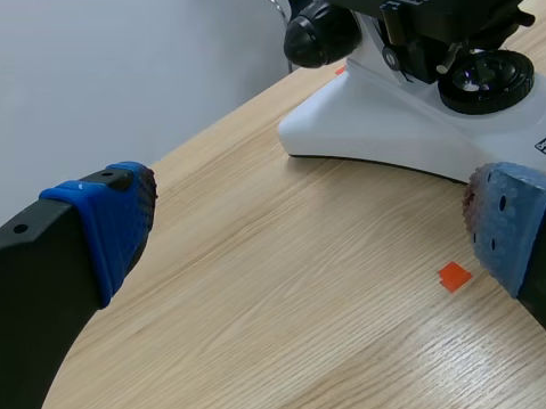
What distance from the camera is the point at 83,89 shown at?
3.897 feet

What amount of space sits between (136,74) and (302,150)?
955 millimetres

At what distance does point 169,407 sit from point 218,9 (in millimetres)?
1242

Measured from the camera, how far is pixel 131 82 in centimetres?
125.9

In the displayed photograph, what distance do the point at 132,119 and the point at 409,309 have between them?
45.16 inches

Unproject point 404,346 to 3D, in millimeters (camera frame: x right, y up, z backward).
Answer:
(89, -97, -307)

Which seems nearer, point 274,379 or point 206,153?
point 274,379

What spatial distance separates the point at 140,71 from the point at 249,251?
1003 mm

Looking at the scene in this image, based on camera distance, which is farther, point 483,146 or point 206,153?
point 206,153

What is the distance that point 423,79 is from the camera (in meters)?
0.356

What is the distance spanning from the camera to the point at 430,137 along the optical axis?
0.348 meters

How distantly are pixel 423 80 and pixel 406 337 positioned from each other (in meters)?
0.201

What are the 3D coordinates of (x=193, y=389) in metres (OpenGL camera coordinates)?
(-0.062, -0.144, -0.354)

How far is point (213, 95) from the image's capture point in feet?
4.729

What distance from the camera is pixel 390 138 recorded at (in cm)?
38.1

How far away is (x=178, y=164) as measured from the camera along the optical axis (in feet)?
1.906

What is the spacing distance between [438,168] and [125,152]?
1.122m

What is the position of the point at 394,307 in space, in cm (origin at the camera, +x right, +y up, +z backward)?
(8.9, -7.4, -32.8)

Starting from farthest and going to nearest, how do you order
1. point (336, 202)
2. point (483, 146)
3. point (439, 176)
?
point (336, 202), point (439, 176), point (483, 146)

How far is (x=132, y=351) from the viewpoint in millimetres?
404

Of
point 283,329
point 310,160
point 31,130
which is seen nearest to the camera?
point 283,329

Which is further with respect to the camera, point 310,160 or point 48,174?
point 48,174

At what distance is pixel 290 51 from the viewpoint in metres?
0.379
